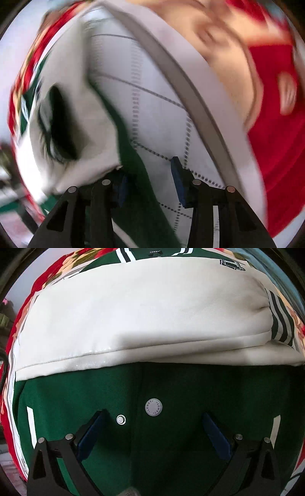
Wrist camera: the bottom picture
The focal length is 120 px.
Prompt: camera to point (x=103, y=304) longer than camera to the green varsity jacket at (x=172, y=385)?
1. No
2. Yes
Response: 2

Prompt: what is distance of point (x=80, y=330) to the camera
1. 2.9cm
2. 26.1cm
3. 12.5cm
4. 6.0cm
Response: 3

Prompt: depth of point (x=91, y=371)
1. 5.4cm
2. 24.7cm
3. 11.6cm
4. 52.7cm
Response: 3

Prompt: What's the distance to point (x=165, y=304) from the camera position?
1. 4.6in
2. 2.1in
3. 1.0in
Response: 1

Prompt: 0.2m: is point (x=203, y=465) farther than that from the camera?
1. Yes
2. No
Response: 2

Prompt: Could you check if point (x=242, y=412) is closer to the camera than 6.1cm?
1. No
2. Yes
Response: 1

